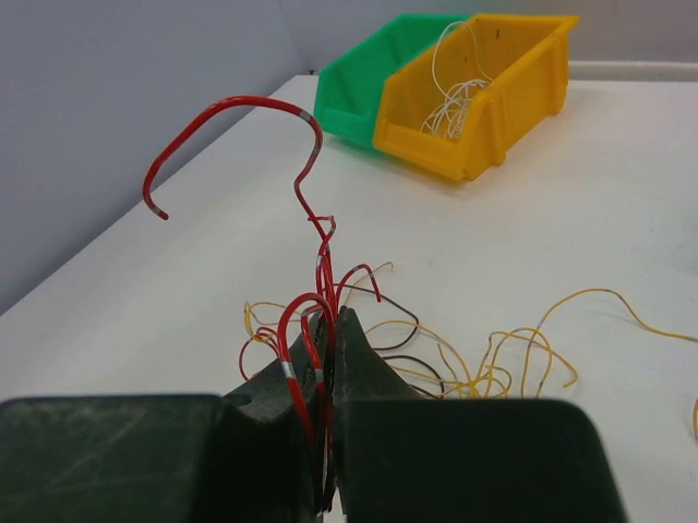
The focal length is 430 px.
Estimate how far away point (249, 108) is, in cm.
74.0
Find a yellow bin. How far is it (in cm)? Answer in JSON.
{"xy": [517, 46], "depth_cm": 43.5}
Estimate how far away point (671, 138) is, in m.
0.350
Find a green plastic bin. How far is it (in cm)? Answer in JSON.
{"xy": [350, 86], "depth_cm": 53.2}
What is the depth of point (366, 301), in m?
0.349
